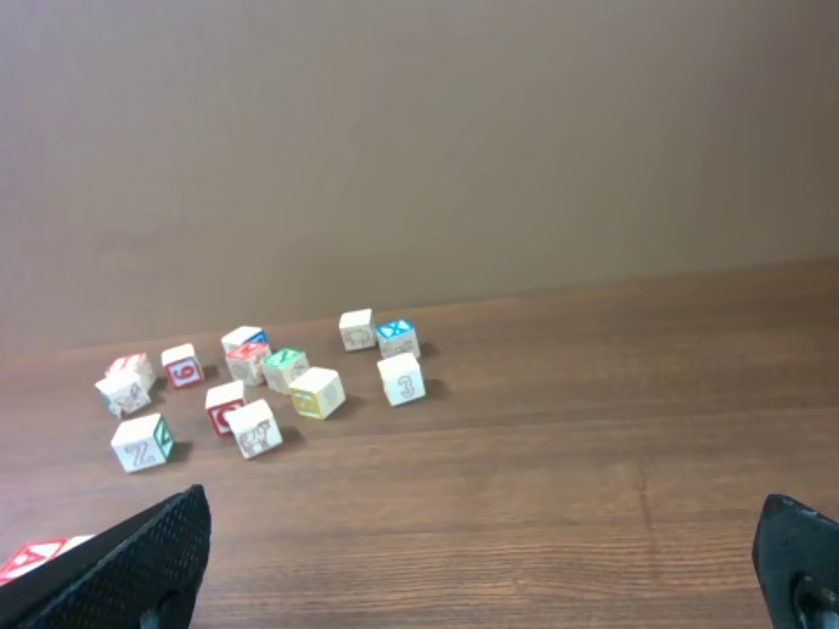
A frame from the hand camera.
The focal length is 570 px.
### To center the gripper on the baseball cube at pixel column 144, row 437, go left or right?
Left, I think.

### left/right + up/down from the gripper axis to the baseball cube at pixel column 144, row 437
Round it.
Shift 26 centimetres left and 19 centimetres down.

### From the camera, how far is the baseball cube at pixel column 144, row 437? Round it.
Approximately 43 centimetres.

